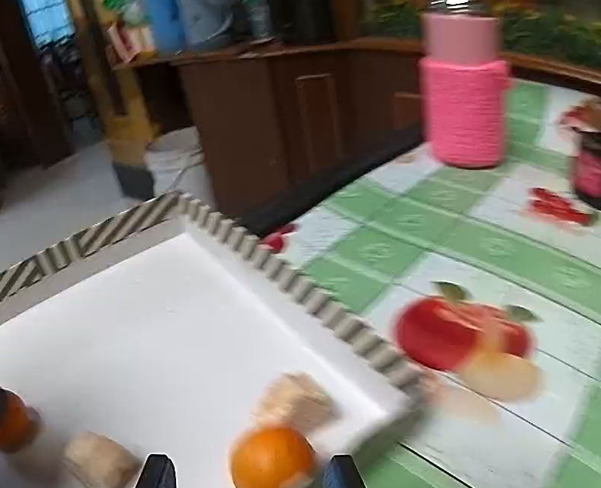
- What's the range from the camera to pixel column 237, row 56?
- 54.3 inches
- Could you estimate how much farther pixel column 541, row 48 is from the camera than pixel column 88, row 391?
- 31.8 inches
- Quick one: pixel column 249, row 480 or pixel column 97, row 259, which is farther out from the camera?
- Pixel column 97, row 259
